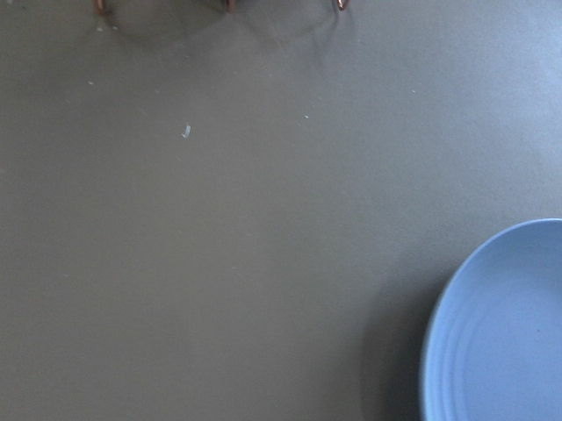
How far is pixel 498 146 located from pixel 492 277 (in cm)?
10.4

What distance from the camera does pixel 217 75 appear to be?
0.907 ft

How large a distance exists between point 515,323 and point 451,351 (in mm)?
53

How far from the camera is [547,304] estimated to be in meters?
0.283

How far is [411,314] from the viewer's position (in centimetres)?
26.4

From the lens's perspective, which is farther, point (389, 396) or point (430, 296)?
point (430, 296)

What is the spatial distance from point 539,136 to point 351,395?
0.819ft

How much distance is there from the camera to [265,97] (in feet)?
0.919

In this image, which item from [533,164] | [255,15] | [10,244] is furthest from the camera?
[533,164]

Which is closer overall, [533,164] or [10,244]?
[10,244]

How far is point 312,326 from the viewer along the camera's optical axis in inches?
9.75

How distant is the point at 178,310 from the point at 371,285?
120 millimetres

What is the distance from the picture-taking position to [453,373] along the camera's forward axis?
10.09 inches

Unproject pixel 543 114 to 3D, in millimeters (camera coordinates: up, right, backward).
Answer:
(80, 213, -331)

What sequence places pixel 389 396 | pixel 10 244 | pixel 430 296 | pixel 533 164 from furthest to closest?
pixel 533 164 > pixel 430 296 > pixel 389 396 > pixel 10 244

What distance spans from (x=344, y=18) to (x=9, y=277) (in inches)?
11.14

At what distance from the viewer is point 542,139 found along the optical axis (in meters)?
0.324

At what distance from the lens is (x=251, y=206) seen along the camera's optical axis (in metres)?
0.259

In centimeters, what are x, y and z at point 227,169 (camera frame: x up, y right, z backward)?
(2.8, -3.4, -26.1)

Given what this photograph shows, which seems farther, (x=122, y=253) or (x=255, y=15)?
(x=255, y=15)

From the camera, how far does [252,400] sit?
230mm

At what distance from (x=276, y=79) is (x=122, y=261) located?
0.158 meters

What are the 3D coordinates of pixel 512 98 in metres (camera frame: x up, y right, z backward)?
(0.092, 0.185, -0.327)
